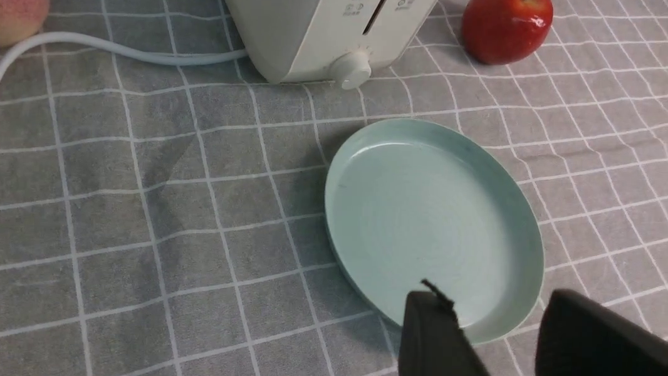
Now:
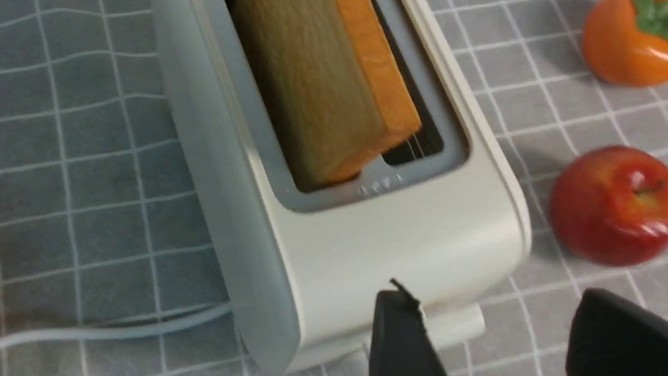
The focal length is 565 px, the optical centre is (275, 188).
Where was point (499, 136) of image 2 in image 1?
out of view
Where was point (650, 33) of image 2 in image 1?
out of view
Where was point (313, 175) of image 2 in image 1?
out of view
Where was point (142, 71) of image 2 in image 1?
out of view
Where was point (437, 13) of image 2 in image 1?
out of view
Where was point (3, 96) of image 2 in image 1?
out of view
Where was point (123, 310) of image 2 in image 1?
[147, 46]
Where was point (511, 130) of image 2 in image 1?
out of view
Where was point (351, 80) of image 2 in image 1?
out of view
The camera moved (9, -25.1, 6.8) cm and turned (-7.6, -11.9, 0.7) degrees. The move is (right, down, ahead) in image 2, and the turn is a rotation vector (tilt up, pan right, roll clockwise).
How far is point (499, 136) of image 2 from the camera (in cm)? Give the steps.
In image 1: out of view, so can't triangulate
Depth ≈ 46.4 cm
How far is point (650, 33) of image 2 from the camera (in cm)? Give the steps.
In image 1: out of view, so can't triangulate
Depth ≈ 44.7 cm
